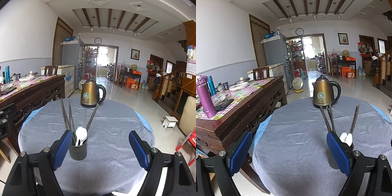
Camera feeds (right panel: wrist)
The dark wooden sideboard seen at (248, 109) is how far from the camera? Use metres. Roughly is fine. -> 0.54 metres.
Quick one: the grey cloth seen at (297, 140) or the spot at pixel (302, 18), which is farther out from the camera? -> The spot at pixel (302, 18).
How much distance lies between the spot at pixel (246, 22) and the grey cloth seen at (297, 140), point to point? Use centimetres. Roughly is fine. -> 290 centimetres.
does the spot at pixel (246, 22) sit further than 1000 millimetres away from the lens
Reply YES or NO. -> YES.
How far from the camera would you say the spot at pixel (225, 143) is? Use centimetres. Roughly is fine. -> 33 centimetres.
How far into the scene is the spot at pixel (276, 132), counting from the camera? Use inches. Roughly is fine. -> 22 inches.
